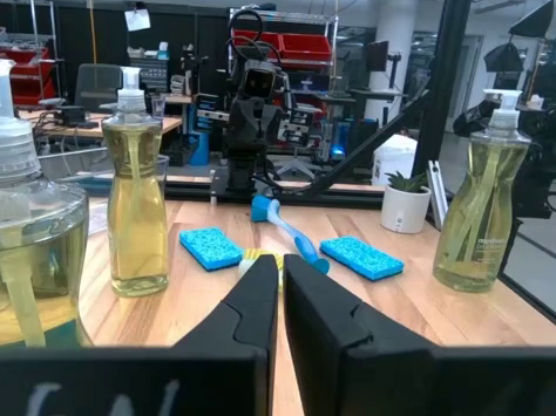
Determine how far the end effector tips are from the soap bottle near (476,226).
a: 92.5cm
b: 44.6cm
Answer: b
